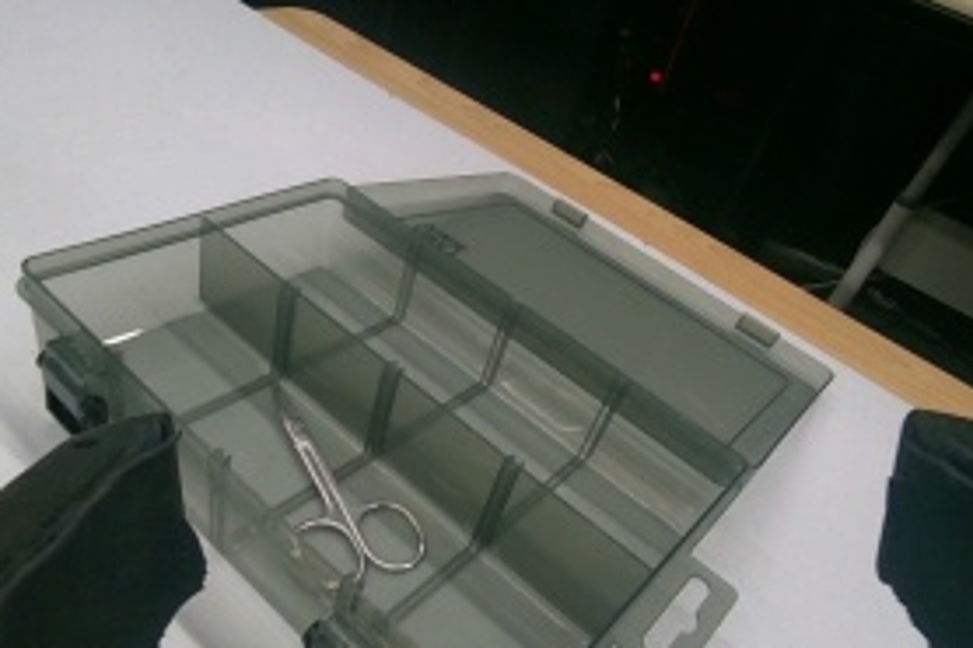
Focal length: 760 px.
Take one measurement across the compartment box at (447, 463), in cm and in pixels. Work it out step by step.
Actual size ≈ 21.8 cm
Edges: (92, 243), (711, 627)
Apparent size = √((711 − 92)² + (627 − 243)²) = 728 px
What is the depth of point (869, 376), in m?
0.410
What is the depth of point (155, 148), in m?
0.374
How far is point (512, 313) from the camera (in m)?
0.280
